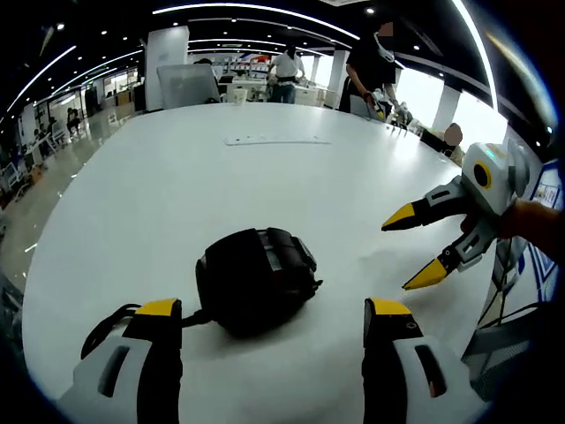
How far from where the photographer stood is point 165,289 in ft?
0.510

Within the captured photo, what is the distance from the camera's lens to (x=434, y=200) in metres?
0.170

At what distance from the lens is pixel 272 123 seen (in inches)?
24.00

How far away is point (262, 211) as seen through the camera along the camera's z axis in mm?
265

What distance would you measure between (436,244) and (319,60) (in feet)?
23.303

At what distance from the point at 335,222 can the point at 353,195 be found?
94 mm

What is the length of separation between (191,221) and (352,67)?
1.527 meters

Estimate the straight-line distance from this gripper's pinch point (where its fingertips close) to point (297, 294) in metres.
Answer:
0.014

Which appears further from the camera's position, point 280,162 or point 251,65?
point 251,65

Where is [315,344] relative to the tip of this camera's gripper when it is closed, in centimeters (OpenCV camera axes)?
(3.0, 6.2, 2.4)

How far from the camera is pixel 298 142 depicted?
0.489 metres

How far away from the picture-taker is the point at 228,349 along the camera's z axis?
0.125 metres

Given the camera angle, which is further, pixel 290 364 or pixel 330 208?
pixel 330 208

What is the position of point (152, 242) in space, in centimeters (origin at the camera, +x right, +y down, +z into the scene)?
(-16.2, 3.6, 19.7)

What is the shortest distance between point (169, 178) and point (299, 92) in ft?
12.006

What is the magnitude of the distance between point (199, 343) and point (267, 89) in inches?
124.06

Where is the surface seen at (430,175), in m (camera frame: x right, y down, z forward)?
(0.600, -0.155, 0.547)

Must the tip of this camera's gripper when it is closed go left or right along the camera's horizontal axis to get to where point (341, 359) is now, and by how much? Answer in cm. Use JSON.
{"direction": "right", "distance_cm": 5.5}

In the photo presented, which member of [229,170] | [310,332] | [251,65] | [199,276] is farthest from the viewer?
[251,65]

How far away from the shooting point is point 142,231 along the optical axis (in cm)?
20.5

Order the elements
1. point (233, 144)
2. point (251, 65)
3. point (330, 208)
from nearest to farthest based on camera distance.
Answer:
point (330, 208)
point (233, 144)
point (251, 65)

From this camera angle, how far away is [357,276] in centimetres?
20.2

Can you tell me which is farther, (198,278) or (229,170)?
(229,170)

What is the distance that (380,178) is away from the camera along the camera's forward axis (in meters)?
0.406

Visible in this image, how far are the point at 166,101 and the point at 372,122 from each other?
4.542 ft

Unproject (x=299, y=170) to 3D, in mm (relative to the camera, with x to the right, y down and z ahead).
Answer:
(42, -87, 365)

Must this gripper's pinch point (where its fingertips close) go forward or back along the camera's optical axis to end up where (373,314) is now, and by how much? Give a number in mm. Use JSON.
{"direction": "back", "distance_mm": 35}
